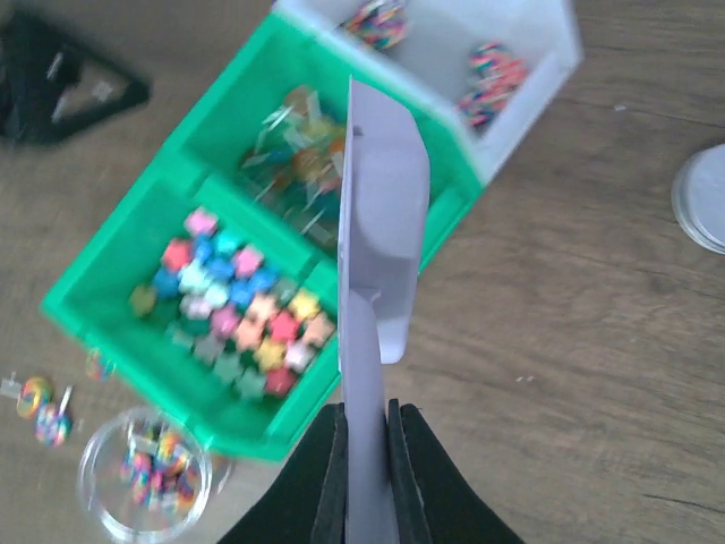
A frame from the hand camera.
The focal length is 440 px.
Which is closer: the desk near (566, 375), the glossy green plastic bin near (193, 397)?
the glossy green plastic bin

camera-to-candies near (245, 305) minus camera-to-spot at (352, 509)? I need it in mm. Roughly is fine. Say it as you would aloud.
two hundred fifty-eight millimetres

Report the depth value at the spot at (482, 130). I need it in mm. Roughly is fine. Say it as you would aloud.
three hundred forty-three millimetres

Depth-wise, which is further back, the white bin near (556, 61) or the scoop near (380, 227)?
the white bin

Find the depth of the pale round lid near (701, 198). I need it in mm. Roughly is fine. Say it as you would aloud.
three hundred twenty millimetres

